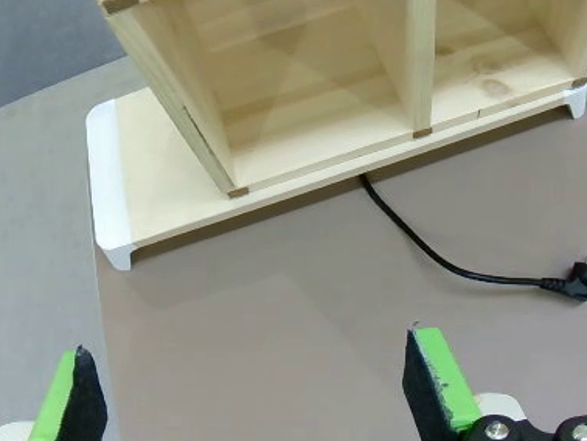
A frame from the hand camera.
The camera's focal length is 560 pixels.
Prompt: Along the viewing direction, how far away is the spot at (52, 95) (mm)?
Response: around 1364 mm

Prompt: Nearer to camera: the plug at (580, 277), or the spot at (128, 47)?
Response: the spot at (128, 47)

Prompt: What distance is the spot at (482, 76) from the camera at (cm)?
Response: around 53.9 cm

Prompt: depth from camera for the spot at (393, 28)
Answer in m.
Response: around 0.457 m

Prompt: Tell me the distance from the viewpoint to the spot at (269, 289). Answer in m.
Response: around 0.570 m

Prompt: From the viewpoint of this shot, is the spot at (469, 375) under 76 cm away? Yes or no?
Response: yes

